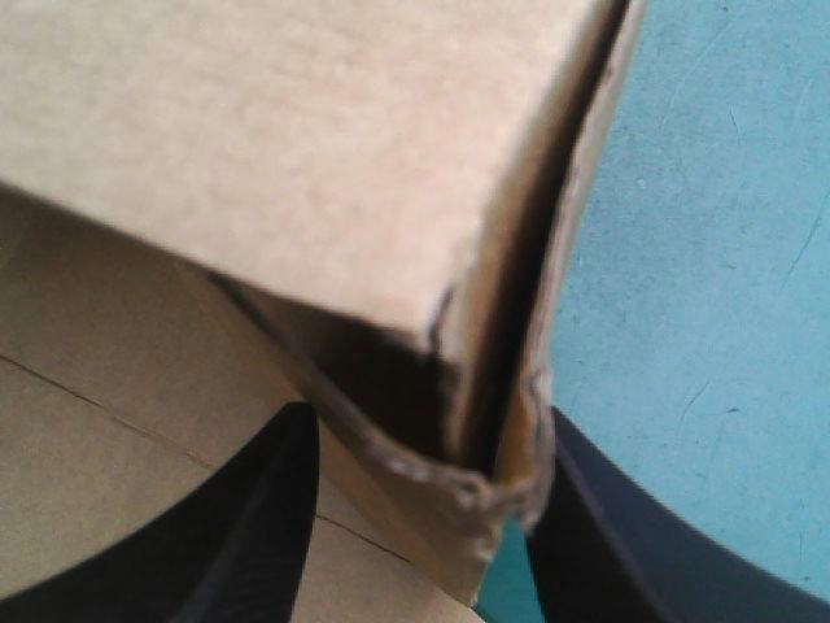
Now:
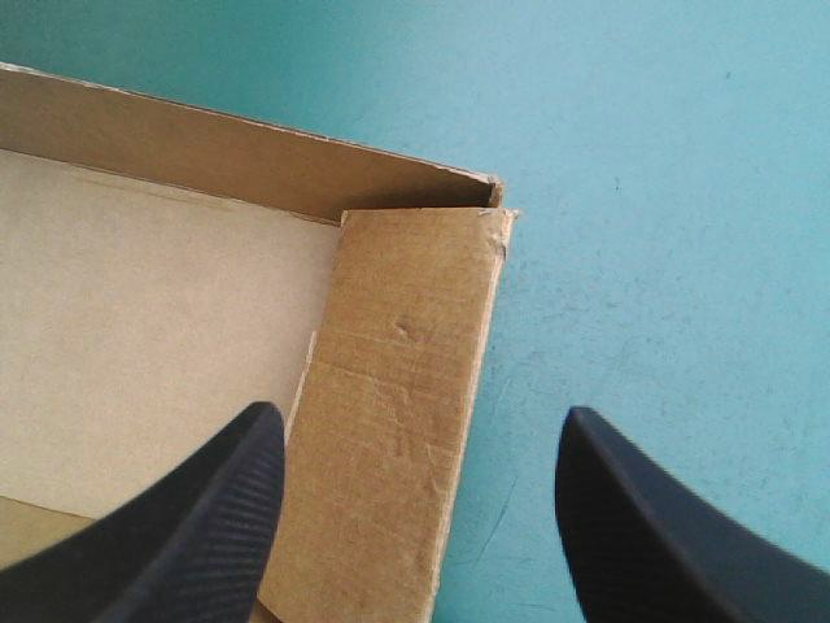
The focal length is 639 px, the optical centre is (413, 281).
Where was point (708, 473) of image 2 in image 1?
out of view
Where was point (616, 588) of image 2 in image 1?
on the gripper
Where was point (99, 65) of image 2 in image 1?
out of view
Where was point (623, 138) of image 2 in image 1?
out of view
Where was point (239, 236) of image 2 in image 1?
out of view
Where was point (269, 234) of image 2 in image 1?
out of view
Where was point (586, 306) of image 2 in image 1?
out of view
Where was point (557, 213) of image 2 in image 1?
out of view
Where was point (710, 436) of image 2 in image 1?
out of view
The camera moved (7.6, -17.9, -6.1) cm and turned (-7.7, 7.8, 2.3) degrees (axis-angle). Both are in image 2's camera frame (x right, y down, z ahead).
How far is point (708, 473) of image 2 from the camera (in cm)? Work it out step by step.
Same point in image 1: out of view, so can't triangulate
Estimated depth: about 32.8 cm
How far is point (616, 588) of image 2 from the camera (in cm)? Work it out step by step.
Same point in image 1: it moves with the camera, so can't triangulate
Estimated depth: about 9.2 cm
